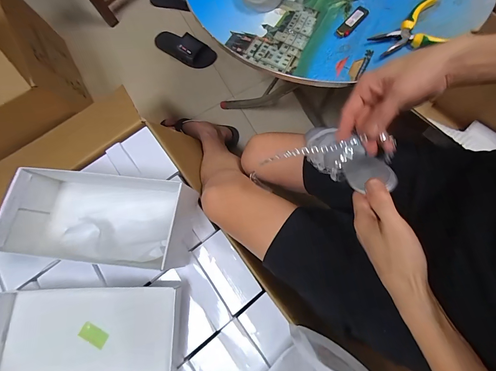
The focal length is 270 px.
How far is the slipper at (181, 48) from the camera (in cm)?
99.8
